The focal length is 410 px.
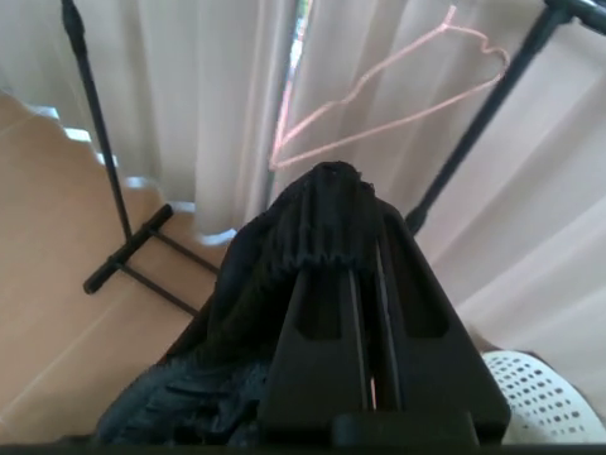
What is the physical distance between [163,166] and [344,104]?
75.7 cm

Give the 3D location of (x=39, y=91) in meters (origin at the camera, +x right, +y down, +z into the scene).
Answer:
(-1.014, -0.525, 1.639)

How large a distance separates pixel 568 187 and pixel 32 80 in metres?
1.81

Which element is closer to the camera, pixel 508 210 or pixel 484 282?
pixel 508 210

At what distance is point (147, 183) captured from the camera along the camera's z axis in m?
1.63

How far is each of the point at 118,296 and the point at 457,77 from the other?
1.20 metres

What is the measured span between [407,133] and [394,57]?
0.19 meters

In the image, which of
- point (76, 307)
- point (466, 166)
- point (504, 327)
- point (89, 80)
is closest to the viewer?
point (466, 166)

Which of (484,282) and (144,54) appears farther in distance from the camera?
(144,54)

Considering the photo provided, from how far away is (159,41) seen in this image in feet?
3.25

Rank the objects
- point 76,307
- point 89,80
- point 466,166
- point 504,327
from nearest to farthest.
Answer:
point 466,166, point 89,80, point 504,327, point 76,307

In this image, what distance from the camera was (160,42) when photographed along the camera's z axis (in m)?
0.99

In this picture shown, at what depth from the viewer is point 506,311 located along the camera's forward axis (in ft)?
3.44

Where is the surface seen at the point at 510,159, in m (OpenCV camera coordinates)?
(0.407, -0.132, 0.780)

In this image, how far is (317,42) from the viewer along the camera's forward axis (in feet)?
2.59

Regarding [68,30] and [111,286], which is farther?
[111,286]

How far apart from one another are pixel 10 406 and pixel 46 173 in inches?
32.62

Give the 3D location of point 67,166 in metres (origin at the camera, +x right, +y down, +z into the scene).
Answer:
(-0.901, -0.235, 1.628)

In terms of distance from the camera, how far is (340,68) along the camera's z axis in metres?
0.83

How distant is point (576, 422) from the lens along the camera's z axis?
110.2cm

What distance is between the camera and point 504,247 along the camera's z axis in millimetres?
883

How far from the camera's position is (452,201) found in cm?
89.0

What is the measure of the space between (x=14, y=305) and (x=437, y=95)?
1.35 metres
